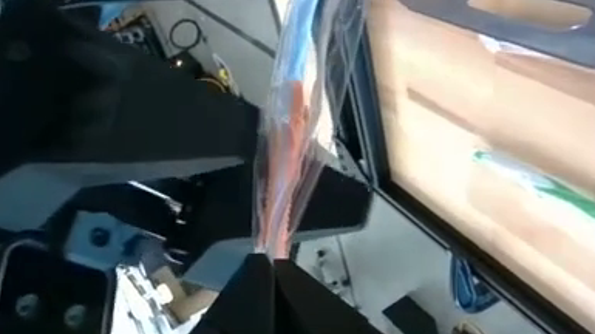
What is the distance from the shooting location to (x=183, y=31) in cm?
432.5

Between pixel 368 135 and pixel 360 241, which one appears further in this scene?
pixel 360 241

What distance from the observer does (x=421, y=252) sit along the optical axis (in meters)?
2.90

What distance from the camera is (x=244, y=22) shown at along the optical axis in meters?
3.40

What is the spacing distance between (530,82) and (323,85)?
27.2 cm

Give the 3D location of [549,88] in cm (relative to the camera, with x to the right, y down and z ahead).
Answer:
(15.5, -4.8, 34.0)

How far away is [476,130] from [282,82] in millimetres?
337

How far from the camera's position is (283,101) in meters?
0.12

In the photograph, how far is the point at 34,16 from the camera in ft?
0.40

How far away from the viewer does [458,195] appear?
1.639 feet

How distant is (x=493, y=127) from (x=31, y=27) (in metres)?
0.35

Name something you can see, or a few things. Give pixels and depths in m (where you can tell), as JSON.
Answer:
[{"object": "toothbrush", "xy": [300, 93], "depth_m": 0.117}, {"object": "handle", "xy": [469, 34]}]

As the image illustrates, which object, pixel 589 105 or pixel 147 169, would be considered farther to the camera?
pixel 589 105

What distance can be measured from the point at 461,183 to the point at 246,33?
316.3 cm

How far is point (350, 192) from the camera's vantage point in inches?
5.37

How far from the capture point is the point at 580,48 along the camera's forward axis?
0.21m

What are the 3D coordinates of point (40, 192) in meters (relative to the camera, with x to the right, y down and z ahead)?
(-0.066, 0.006, 0.120)

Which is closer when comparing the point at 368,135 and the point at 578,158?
the point at 578,158
